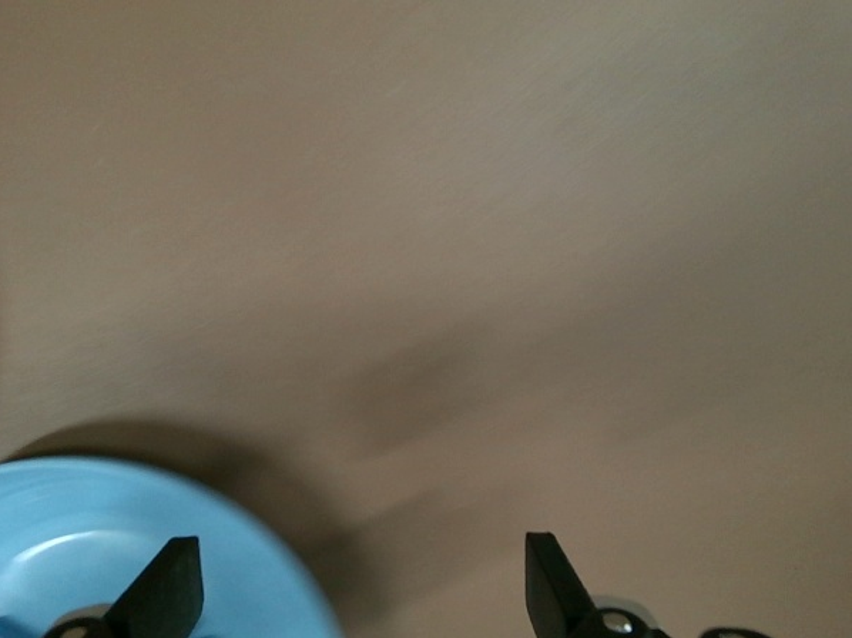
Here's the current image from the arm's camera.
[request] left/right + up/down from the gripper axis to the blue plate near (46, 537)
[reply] left 129 millimeters and down 24 millimeters
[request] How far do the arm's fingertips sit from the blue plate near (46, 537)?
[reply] roughly 142 millimeters
